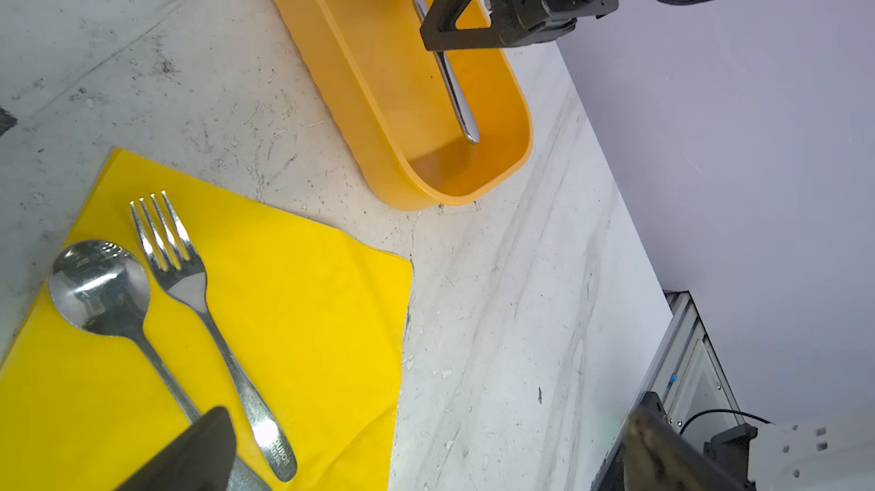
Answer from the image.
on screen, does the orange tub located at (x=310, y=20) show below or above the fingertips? above
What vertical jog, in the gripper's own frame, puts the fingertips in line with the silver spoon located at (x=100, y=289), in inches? 1.0 down
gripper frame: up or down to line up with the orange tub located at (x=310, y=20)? up
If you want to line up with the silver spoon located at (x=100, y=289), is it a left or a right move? left
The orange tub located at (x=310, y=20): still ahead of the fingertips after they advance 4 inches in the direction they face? yep
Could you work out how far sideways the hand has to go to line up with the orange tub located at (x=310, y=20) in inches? 3.1 to the left
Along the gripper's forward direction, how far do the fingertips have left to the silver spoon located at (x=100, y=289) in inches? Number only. 3.5
